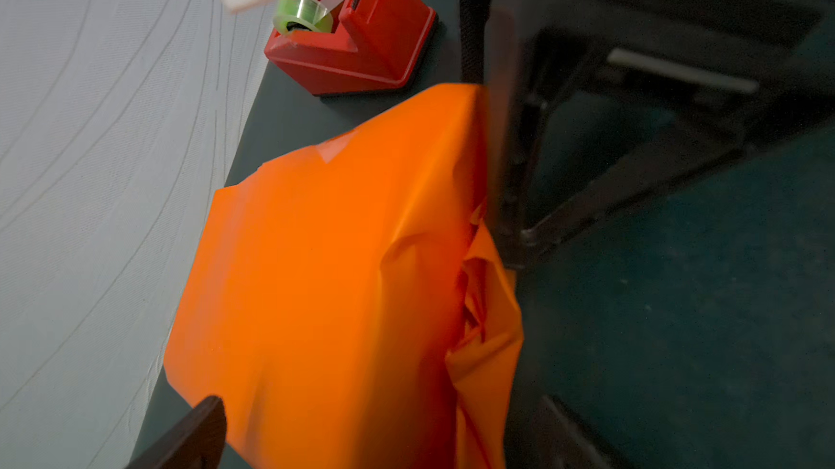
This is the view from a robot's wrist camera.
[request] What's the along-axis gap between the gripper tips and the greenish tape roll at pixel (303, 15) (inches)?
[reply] 9.5
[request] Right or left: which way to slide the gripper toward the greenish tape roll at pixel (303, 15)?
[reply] left
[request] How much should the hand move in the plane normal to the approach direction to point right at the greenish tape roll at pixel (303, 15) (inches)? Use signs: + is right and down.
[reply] -2.2, -4.7
